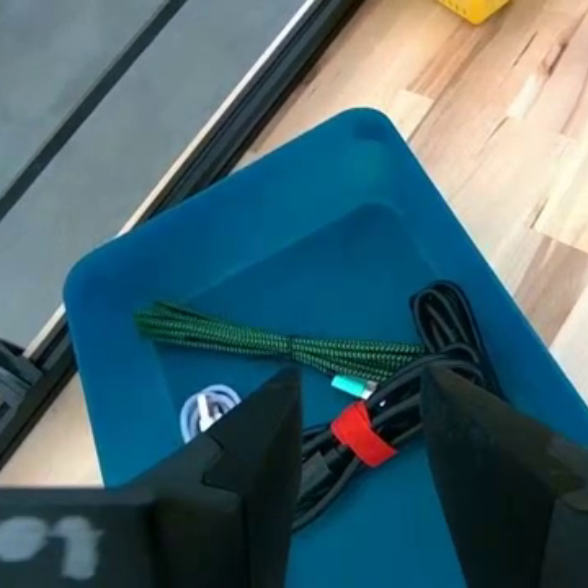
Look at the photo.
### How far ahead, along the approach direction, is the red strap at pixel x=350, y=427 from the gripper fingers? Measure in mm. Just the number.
104

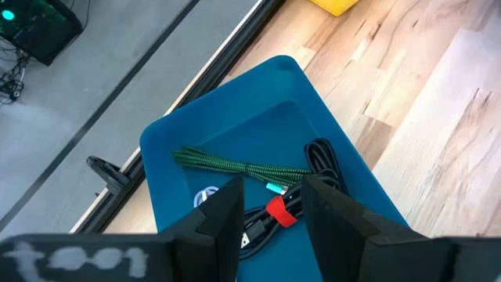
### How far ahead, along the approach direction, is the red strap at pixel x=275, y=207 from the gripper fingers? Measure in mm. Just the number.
104

